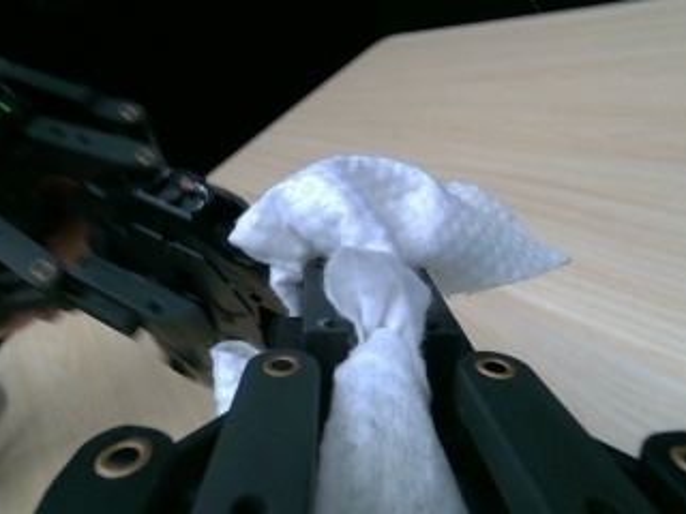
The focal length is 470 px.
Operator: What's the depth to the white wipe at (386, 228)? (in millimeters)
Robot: Approximately 95 mm
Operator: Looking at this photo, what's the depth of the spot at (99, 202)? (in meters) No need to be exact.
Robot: Approximately 0.16 m
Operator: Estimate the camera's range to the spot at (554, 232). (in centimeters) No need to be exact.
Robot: Approximately 25 cm
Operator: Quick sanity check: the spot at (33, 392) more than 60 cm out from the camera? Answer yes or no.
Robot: No
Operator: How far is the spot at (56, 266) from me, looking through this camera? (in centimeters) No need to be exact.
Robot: Approximately 12 cm
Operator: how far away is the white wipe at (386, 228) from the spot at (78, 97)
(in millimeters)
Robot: Approximately 128 mm
